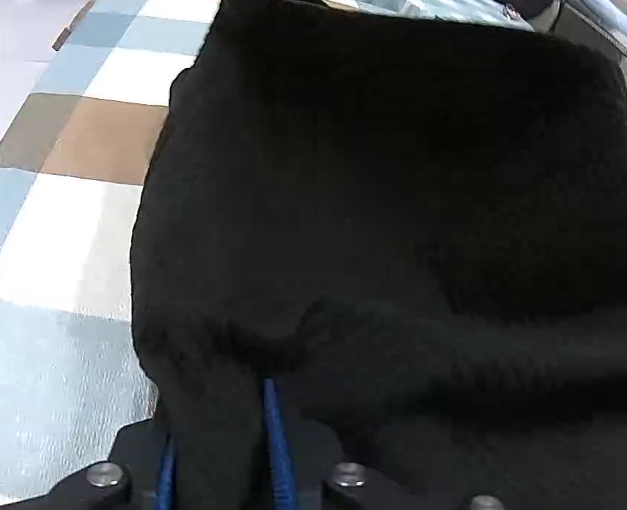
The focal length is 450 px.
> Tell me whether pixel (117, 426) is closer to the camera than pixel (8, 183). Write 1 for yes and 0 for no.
1
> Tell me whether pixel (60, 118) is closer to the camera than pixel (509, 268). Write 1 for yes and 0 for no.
0
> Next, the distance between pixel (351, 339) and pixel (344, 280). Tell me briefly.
Close to 0.024 m.
